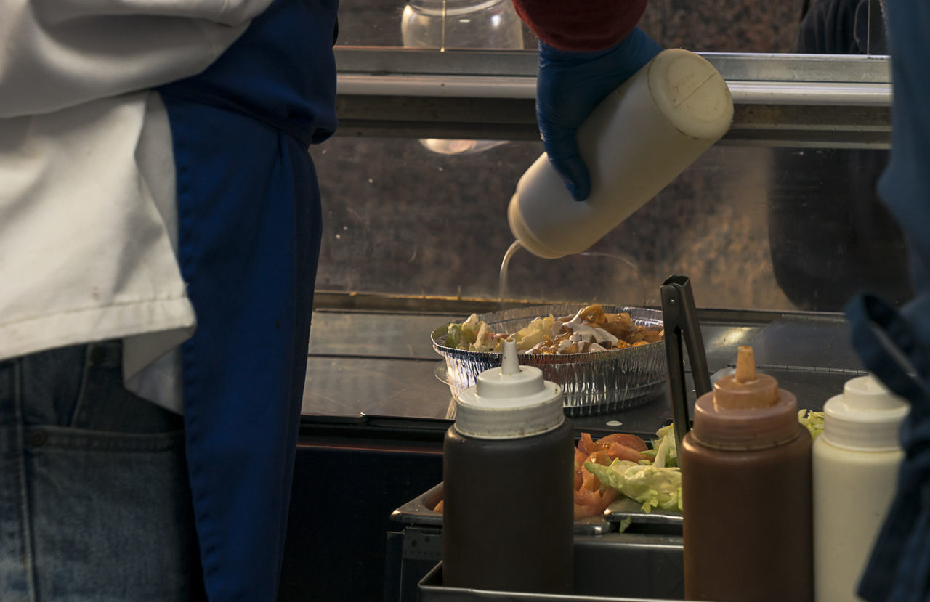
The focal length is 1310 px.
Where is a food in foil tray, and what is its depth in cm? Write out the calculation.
Position in the image: (554, 332)
Opposite edges: (432, 338), (663, 331)
Apparent size = √((663 − 432)² + (338 − 331)²) = 231 px
Physical size ≈ 21.4 cm
Distance = focal length × physical size / apparent size = 1310 × 21.4 / 231 = 121.4 cm
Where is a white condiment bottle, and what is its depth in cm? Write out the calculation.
Position in the image: (624, 155)
Opposite edges: (524, 245), (715, 70)
Apparent size = √((715 − 524)² + (245 − 70)²) = 259 px
Physical size ≈ 20.8 cm
Distance = focal length × physical size / apparent size = 1310 × 20.8 / 259 = 105.2 cm
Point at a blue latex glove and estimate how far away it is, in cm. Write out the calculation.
Position in the image: (580, 97)
Opposite edges: (551, 160), (634, 29)
Apparent size = √((634 − 551)² + (160 − 29)²) = 155 px
Physical size ≈ 13.0 cm
Distance = focal length × physical size / apparent size = 1310 × 13.0 / 155 = 109.9 cm
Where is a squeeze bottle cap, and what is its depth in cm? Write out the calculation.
Position in the image: (508, 401)
Opposite edges: (455, 412), (561, 391)
Apparent size = √((561 − 455)² + (412 − 391)²) = 108 px
Physical size ≈ 6.1 cm
Distance = focal length × physical size / apparent size = 1310 × 6.1 / 108 = 74.0 cm
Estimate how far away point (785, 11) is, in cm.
162.0
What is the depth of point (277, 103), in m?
0.834
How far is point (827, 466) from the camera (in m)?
0.706
